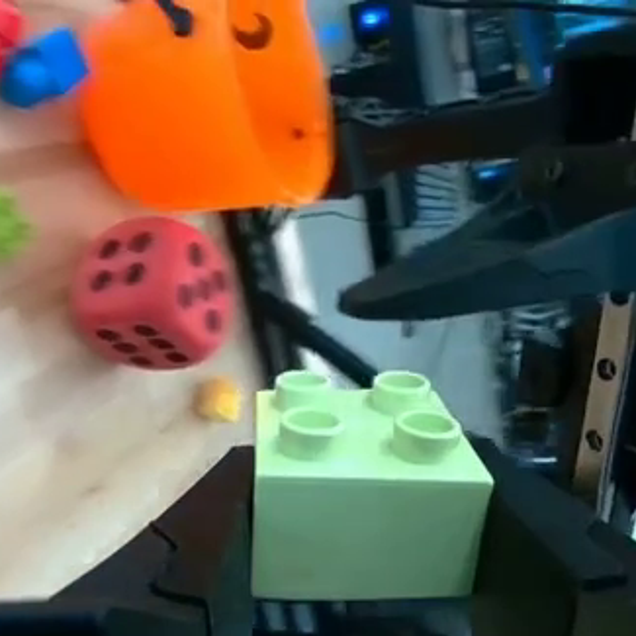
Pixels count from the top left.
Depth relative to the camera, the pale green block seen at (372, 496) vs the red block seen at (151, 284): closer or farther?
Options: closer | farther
closer
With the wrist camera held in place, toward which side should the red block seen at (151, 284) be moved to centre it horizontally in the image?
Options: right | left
right
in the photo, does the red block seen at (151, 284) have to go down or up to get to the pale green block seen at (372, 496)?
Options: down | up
down
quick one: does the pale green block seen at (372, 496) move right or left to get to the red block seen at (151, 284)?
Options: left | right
left
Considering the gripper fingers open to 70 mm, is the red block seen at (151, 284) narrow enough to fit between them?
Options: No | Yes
No
